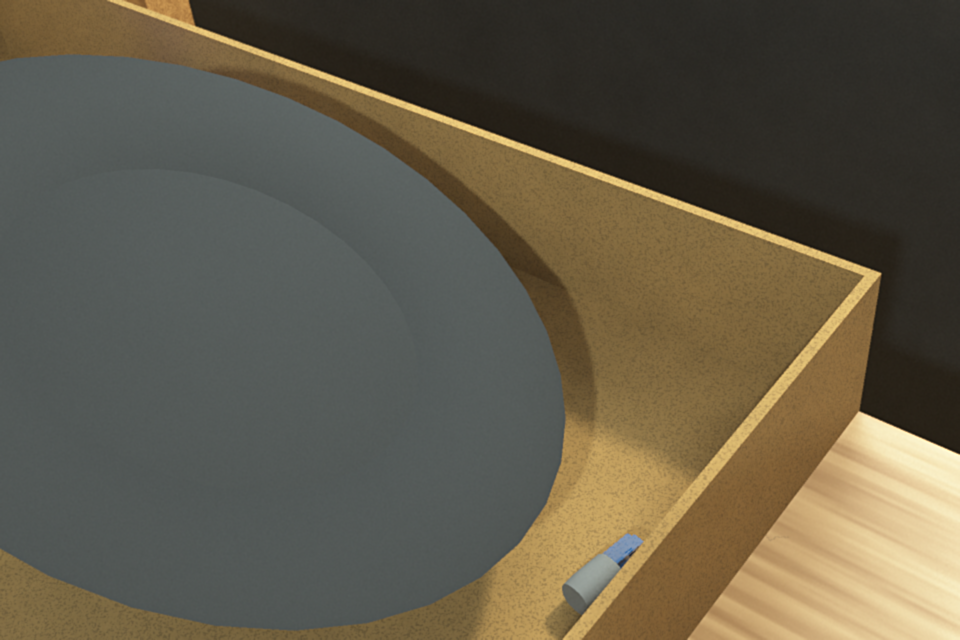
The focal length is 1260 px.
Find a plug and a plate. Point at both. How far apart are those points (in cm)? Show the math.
Plug: pixel (598, 573), depth ≈ 45.8 cm
Plate: pixel (251, 356), depth ≈ 44.3 cm
Gap across the image ≈ 14.7 cm
Depth gap = 45.8 - 44.3 = 1.5 cm
Distance = sqrt(gap across the image^2 + depth gap^2) = sqrt(14.7^2 + 1.5^2) = 14.8 cm
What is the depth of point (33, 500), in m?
0.355
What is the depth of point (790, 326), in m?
0.521
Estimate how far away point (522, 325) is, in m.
0.507
